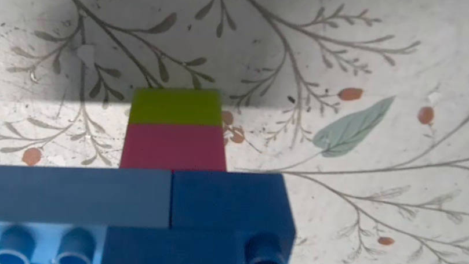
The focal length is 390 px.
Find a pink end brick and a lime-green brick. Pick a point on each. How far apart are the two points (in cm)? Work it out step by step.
Pink end brick: pixel (161, 147), depth ≈ 12.1 cm
Lime-green brick: pixel (161, 106), depth ≈ 13.7 cm
Offset across the image ≈ 1.1 cm
Depth offset = 13.7 - 12.1 = 1.6 cm
Straight-line distance = √(offset across the image² + depth offset²) = √(1.1² + 1.6²) = 1.9 cm
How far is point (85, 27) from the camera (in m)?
0.132
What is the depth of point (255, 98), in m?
0.145
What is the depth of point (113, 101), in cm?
14.9
